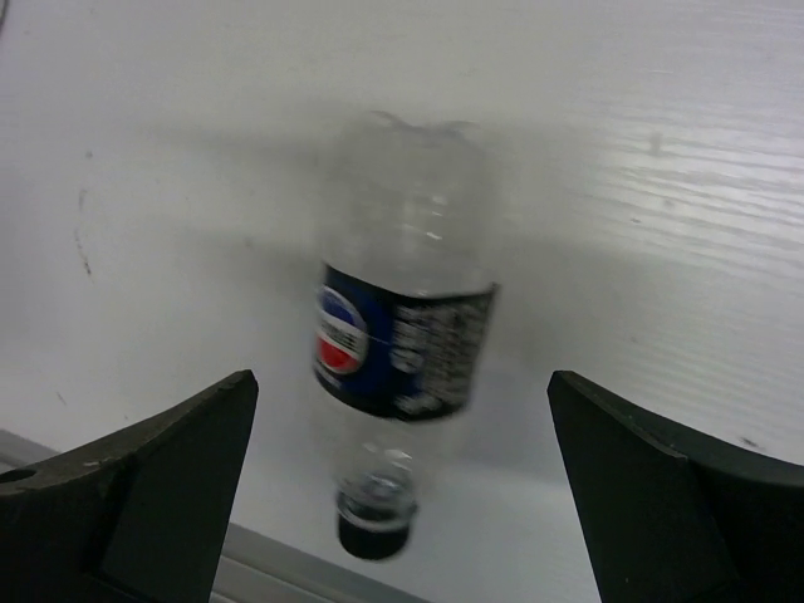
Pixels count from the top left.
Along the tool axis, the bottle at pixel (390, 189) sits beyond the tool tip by 7.7 cm.
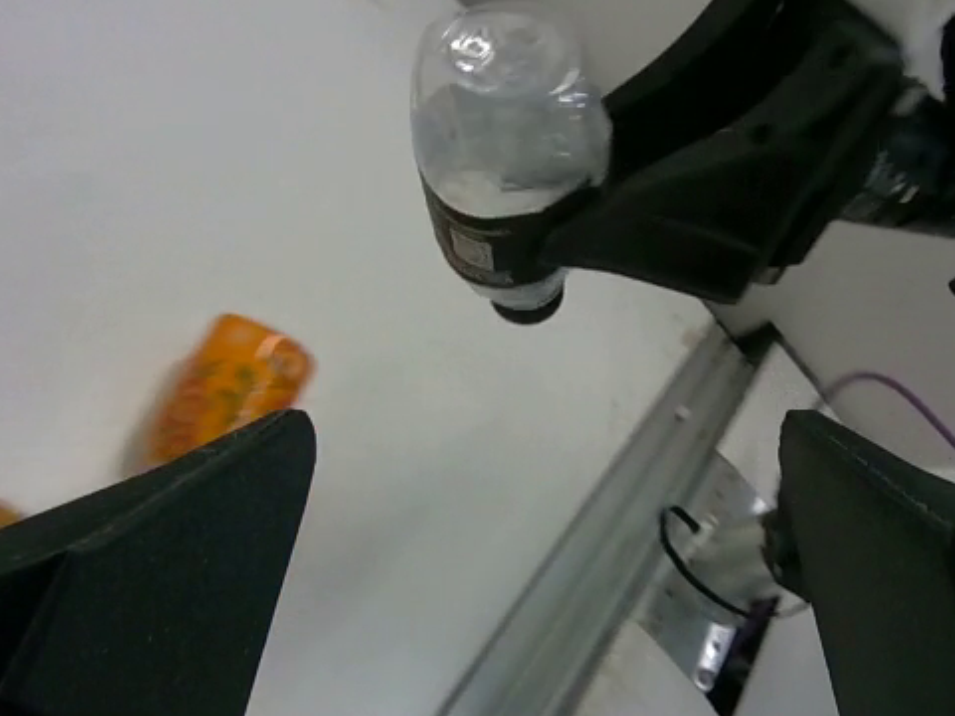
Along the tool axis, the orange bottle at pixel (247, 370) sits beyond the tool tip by 16.9 cm.
